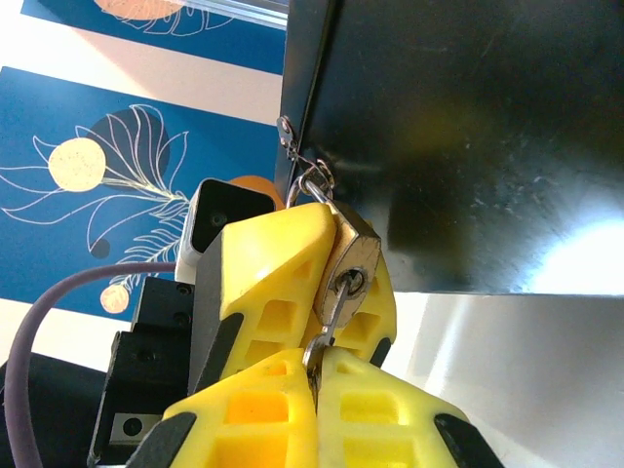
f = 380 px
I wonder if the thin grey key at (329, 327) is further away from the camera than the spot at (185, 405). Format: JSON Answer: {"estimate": true}
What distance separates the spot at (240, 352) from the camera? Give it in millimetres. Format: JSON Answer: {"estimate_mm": 108}
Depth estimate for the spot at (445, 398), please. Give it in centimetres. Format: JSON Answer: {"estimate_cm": 33.8}
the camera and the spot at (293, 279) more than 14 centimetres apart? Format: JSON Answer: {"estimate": false}
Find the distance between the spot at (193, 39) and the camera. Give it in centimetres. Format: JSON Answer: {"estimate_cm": 75.6}
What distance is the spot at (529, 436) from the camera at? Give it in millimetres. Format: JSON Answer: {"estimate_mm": 230}
